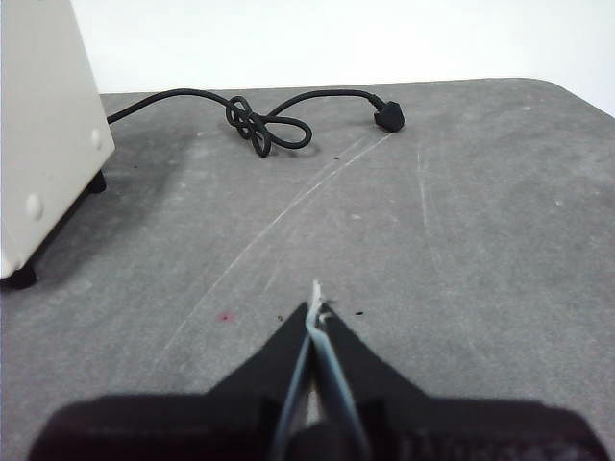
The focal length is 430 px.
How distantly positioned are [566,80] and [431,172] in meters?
0.45

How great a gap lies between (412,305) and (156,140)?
1.315ft

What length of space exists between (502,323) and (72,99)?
0.38 meters

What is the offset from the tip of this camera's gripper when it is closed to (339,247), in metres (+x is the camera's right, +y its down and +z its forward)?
(0.020, -0.011, 0.217)

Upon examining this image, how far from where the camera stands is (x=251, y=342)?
0.27 meters

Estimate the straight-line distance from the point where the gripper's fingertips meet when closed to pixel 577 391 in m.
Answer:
0.19

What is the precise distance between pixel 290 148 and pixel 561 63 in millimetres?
524

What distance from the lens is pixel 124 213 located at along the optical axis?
401 mm

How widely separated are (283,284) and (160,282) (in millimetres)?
91

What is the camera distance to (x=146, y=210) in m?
0.41

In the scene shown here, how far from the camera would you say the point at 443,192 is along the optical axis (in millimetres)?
420

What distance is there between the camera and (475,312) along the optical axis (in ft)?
0.94

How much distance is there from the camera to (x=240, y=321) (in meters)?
0.29

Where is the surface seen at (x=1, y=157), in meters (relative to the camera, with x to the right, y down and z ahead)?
(-0.198, -0.045, 0.273)

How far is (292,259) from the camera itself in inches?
13.36

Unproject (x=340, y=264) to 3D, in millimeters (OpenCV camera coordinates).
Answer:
(20, 27, 333)

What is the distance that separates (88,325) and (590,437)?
29.7cm

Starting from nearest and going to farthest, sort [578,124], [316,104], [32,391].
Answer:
[32,391], [578,124], [316,104]

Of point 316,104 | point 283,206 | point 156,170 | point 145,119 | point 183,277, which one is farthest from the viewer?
point 316,104

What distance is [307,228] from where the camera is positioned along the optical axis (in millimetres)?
375

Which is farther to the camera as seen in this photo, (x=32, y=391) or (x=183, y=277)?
(x=183, y=277)

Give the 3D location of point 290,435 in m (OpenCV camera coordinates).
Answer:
(-0.005, 0.041, 0.087)

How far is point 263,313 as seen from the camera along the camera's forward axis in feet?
0.96

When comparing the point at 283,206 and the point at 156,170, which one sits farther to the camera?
the point at 156,170

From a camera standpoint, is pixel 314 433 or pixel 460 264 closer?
pixel 314 433

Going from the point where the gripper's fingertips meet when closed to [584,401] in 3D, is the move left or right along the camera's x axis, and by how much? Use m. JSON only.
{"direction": "right", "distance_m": 0.144}

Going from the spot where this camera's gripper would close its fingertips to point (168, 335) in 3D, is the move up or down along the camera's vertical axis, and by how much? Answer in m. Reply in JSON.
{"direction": "down", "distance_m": 0.042}
